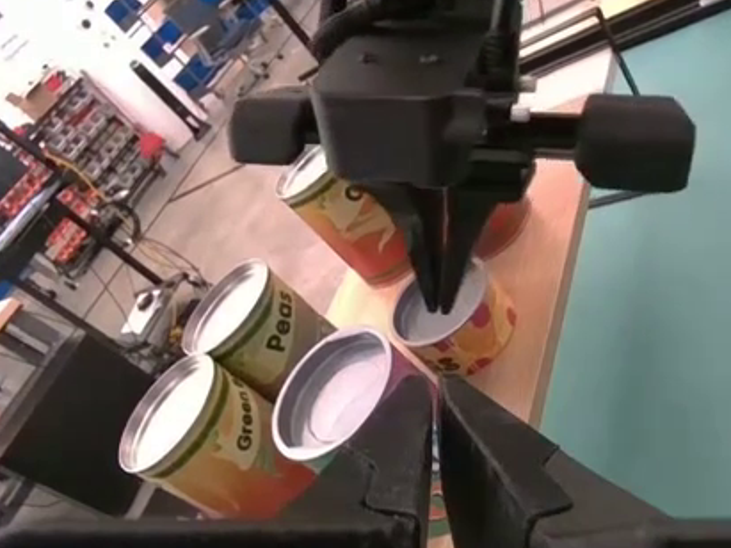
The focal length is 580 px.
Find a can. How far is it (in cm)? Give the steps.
Pixel: (194, 445)
Endpoints: (184, 498), (259, 396)
Size in pixels = sqrt((259 - 184)**2 + (498 - 396)**2) = 127 px
True size ~ 5.9 cm
Distance = focal length * true size / size in pixels = 580 * 5.9 / 127 = 26.9 cm
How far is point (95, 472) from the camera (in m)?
2.367
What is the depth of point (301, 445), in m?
0.242
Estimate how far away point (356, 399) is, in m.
0.237
